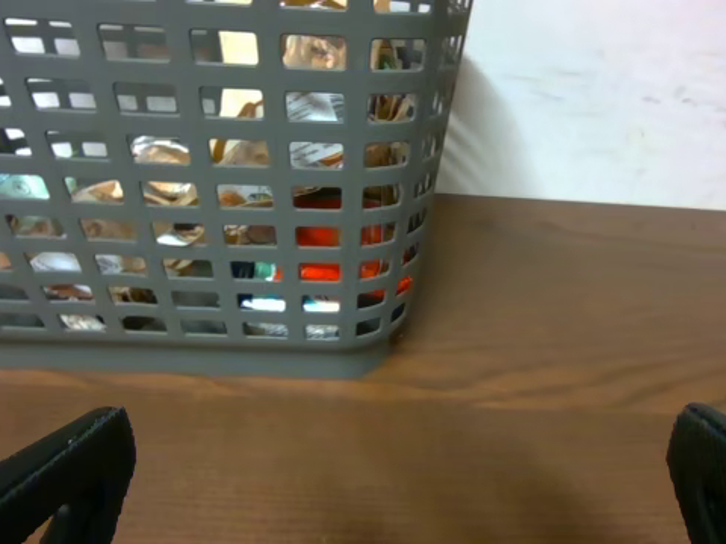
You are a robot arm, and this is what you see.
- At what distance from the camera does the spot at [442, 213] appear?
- Its depth is about 55.9 centimetres.
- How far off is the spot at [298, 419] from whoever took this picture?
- I'd say 30.8 centimetres.
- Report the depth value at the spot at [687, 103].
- The camera is 52.6 centimetres from the spot at [687, 103].
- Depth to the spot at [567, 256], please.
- It's roughly 48.3 centimetres from the lens.
